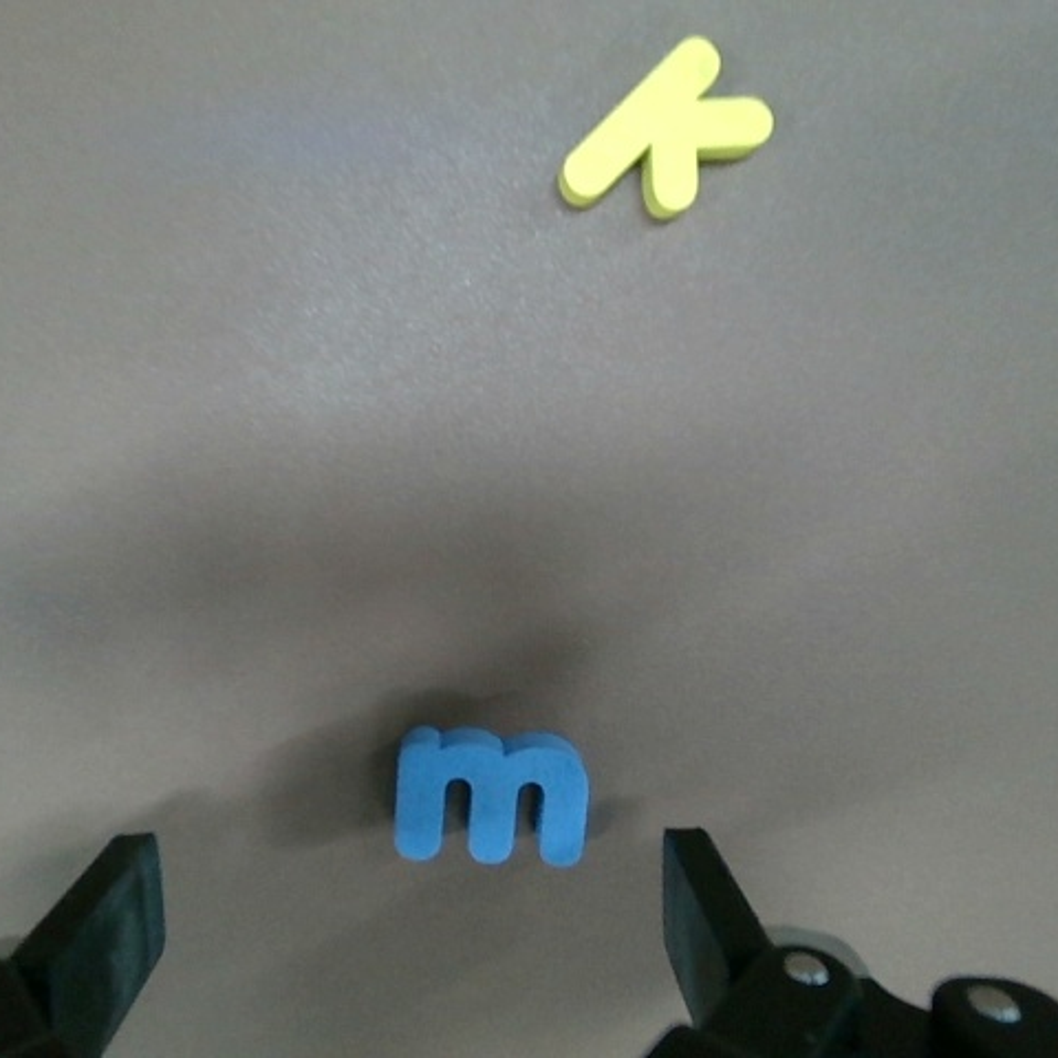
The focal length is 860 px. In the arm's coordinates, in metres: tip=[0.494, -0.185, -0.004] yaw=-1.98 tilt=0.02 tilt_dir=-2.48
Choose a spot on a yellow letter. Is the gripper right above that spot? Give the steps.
Yellow letter: pixel (666, 131)
Where the gripper would land: (414, 842)
Error right in the image ~ 0.045 m
Error up in the image ~ 0.128 m
Image right, in the arm's axes = (cos(yaw), sin(yaw)) = (cos(-1.98), sin(-1.98)) = (-0.398, -0.917)
Image up, in the arm's axes = (-sin(yaw), cos(yaw)) = (0.917, -0.398)
Move = error right * image right + error up * image up = 0.045 * (-0.398, -0.917) + 0.128 * (0.917, -0.398) = (0.099, -0.092) m
Goal = tip + move = (0.494, -0.185) + (0.099, -0.092) = (0.593, -0.277) m
Distance to move = sqrt(0.099**2 + (-0.092)**2) = 0.135 m
Lined up (within 0.02 m)? 0.135 >= 0.02, so no
